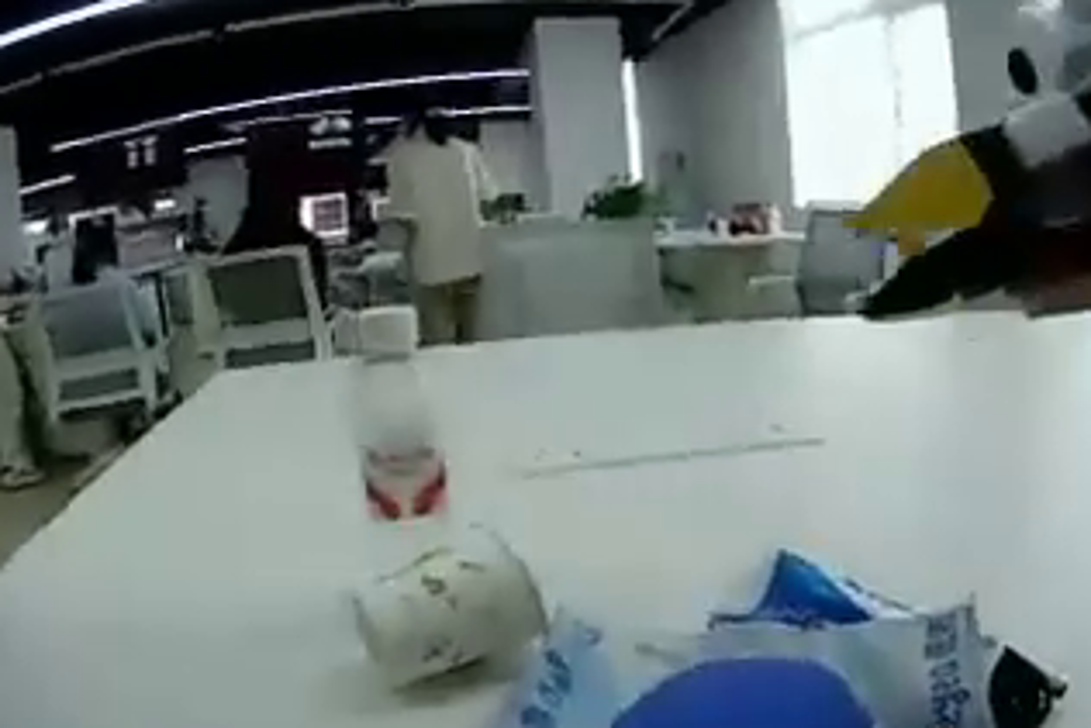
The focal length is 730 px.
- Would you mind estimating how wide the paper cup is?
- 56 millimeters
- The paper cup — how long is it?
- 86 millimeters
